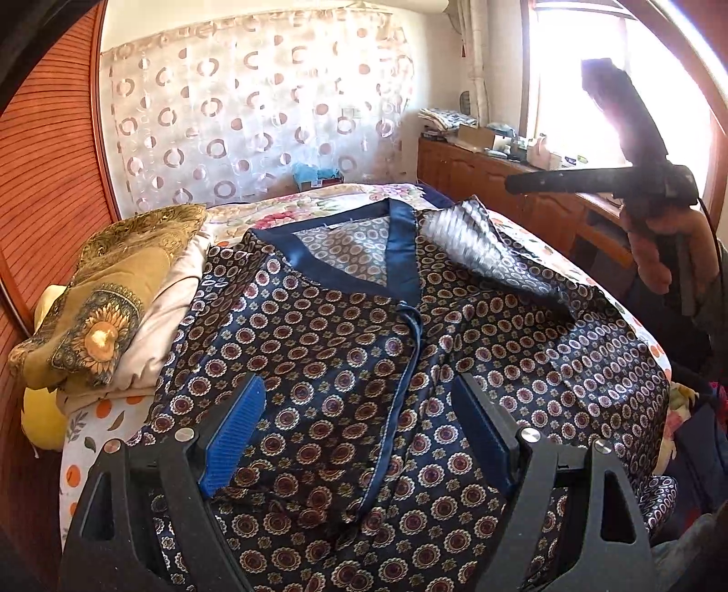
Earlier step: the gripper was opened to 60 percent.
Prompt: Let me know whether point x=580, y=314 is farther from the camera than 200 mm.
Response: yes

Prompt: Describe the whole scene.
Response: A dark garment with a pattern of round medallions is spread out on a bed in a bright room. Gripper jaws reach in from the bottom edge, and a hand on the right holds another dark device. Behind the bed are a wall covering with a ring pattern, a wooden cabinet and a sunlit window.

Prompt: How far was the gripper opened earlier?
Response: 60 percent.

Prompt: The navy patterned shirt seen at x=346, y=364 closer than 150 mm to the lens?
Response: no

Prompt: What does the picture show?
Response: The picture shows a navy patterned garment laid out on a bed, with black gripper jaws in front of it and a hand holding a device at the right.

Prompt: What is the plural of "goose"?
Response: The plural of "goose" is "geese".

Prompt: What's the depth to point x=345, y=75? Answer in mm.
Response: 1472 mm

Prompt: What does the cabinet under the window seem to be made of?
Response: It seems to be made of reddish-brown wood.

